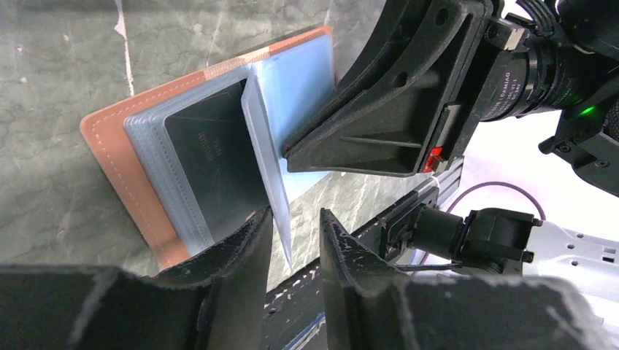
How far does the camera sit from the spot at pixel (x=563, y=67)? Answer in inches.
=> 7.3 in
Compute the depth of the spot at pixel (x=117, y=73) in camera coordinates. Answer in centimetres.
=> 12.2 cm
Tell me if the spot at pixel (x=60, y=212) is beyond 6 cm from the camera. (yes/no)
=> yes
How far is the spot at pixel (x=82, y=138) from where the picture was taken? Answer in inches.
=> 4.6 in
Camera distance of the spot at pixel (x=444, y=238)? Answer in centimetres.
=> 41.3 cm
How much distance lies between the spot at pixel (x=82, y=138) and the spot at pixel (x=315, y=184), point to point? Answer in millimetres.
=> 160 mm
